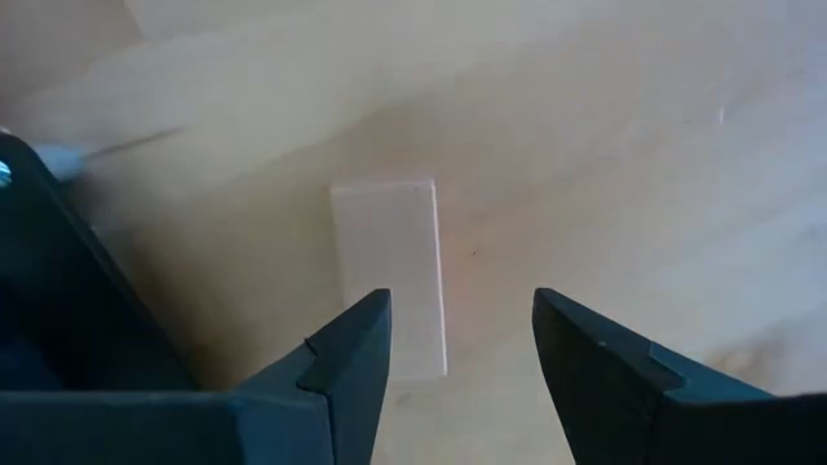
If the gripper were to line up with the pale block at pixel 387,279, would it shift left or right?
left

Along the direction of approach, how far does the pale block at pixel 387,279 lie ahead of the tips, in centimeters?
3.9

